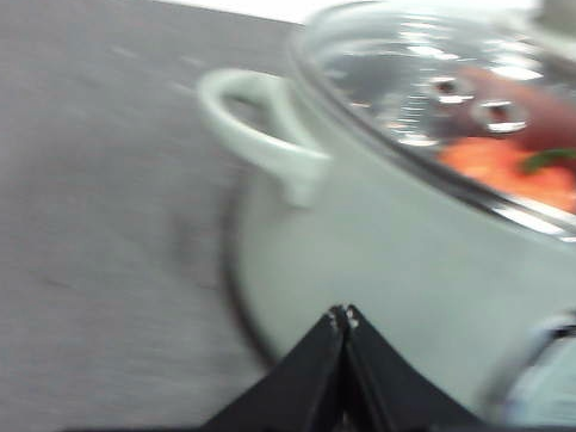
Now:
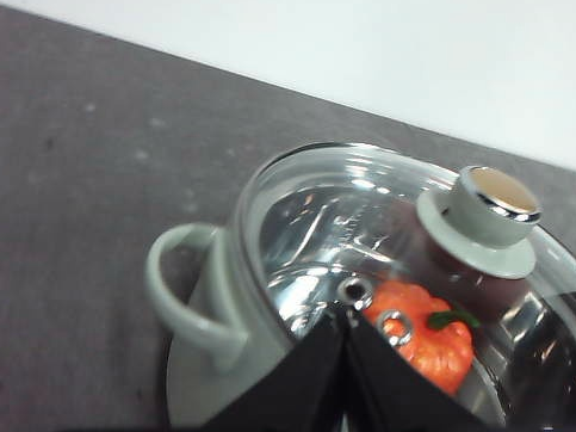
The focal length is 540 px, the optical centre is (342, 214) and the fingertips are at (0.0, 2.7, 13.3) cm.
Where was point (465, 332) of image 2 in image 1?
[565, 174]
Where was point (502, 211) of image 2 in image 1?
out of view
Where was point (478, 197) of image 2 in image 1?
out of view
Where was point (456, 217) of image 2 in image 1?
[554, 17]
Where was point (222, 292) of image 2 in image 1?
[290, 123]
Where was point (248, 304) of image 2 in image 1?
[323, 122]
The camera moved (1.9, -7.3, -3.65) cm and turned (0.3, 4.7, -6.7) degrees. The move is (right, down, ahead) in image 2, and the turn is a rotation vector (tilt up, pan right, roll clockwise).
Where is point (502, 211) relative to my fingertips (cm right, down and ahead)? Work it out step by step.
Match in image 1: out of view, so can't triangulate
Depth by eye: about 25.6 cm
Right of the camera = (x - centre x) * depth / focal length = (502 - 342) * 25.6 / 540 = 7.6 cm
Down from the camera = (y - centre y) * depth / focal length = (211 - 214) * 25.6 / 540 = -0.1 cm
Offset = (right, down, depth) - fingertips = (7.6, -0.1, 25.6) - (0.0, 2.7, 13.3) = (7.6, -2.8, 12.3) cm
Between the fingers? no
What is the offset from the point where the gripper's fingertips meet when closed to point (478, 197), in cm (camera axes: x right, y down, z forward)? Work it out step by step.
Match in image 1: out of view, so can't triangulate
Depth by eye: about 26.1 cm
Right of the camera = (x - centre x) * depth / focal length = (478 - 342) * 26.1 / 540 = 6.6 cm
Down from the camera = (y - centre y) * depth / focal length = (197 - 214) * 26.1 / 540 = -0.8 cm
Offset = (right, down, depth) - fingertips = (6.6, -0.8, 26.1) - (0.0, 2.7, 13.3) = (6.6, -3.5, 12.8) cm
Between the fingers? no
